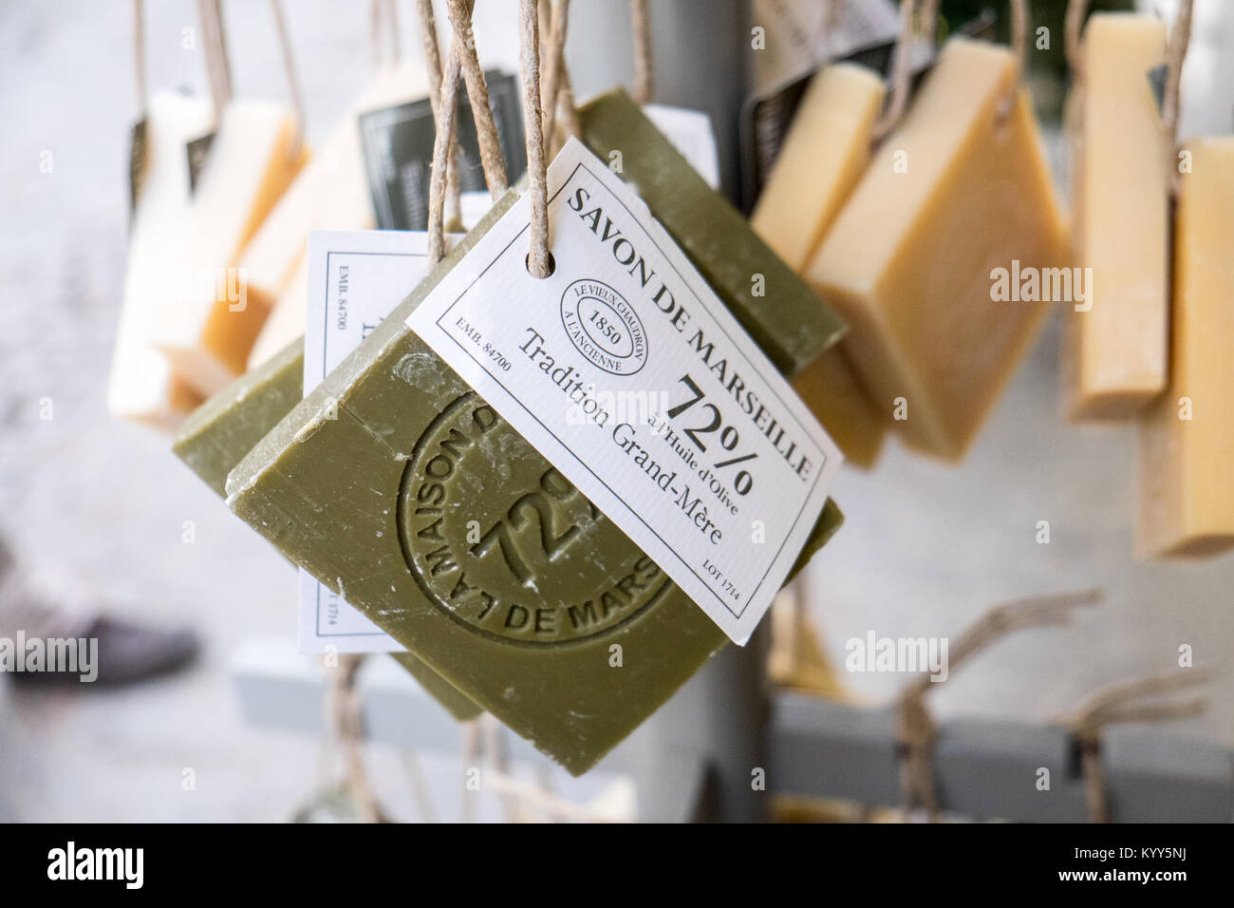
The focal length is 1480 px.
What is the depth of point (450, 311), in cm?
28.6
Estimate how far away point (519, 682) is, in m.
0.311
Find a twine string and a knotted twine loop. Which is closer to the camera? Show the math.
Twine string: pixel (443, 155), depth ≈ 28.7 cm
Knotted twine loop: pixel (965, 649), depth ≈ 41.9 cm
Compare the depths: 28.7 < 41.9
Closer to the camera: twine string
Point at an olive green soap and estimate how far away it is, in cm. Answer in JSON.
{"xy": [474, 543], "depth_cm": 30.0}
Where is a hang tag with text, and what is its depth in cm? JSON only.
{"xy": [641, 388], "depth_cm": 29.9}
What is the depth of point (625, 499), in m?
0.299
